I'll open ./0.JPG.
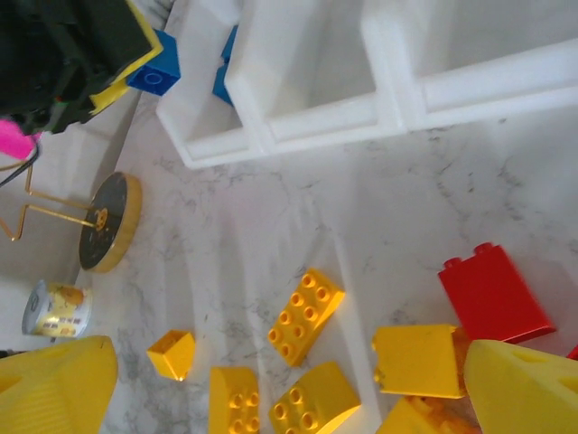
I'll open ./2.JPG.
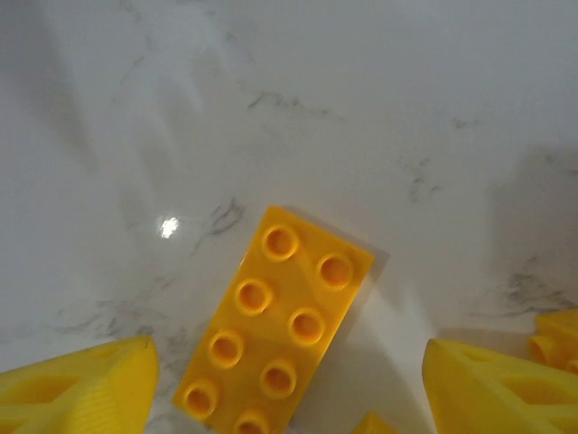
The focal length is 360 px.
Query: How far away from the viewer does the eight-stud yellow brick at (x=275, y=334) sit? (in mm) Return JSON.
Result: {"answer_mm": 93}
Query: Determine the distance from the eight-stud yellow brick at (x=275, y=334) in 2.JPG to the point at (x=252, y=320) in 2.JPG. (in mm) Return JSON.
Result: {"answer_mm": 7}
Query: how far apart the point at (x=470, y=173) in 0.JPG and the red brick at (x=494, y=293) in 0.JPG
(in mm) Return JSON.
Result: {"answer_mm": 82}
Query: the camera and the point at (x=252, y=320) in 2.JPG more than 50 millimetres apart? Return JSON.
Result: {"answer": true}
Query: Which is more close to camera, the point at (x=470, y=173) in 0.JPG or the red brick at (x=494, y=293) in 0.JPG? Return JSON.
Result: {"answer": "red brick at (x=494, y=293) in 0.JPG"}
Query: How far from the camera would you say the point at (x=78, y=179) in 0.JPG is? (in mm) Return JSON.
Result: {"answer_mm": 635}
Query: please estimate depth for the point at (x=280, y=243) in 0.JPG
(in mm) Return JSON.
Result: {"answer_mm": 298}
